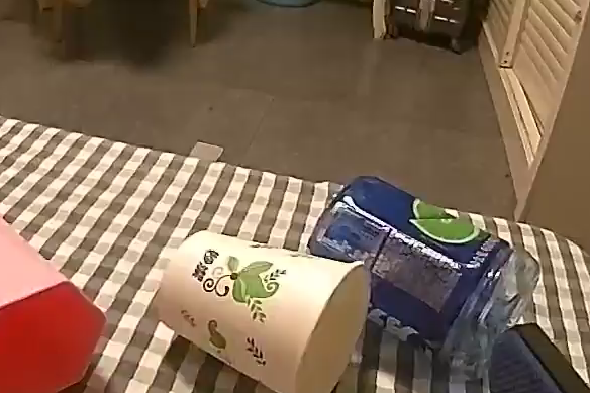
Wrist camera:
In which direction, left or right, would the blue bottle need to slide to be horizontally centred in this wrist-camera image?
left

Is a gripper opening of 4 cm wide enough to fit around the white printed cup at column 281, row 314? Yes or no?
no

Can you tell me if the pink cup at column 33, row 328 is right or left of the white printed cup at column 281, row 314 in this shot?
left

